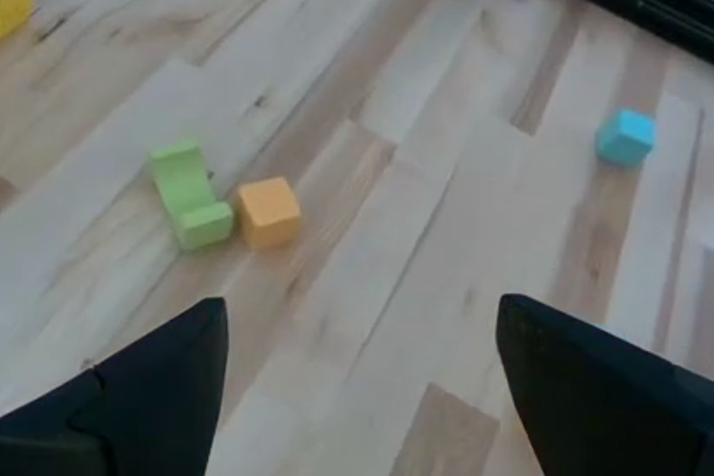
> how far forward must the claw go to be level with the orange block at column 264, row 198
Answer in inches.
8.7 inches forward.
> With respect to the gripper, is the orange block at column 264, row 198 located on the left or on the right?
From what I can see, left.
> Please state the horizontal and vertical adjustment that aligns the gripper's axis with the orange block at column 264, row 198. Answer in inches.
The gripper should go 1.5 inches left and 1.7 inches down.
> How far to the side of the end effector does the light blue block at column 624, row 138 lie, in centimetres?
Best guess: 22.9 centimetres right.
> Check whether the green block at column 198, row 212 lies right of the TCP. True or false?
False
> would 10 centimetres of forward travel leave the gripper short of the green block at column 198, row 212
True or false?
True
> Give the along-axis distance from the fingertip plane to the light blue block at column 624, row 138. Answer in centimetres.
33.1 centimetres.
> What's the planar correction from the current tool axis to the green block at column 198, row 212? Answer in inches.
The in-plane displacement from the gripper axis to the green block at column 198, row 212 amounts to 2.9 inches left and 1.9 inches down.
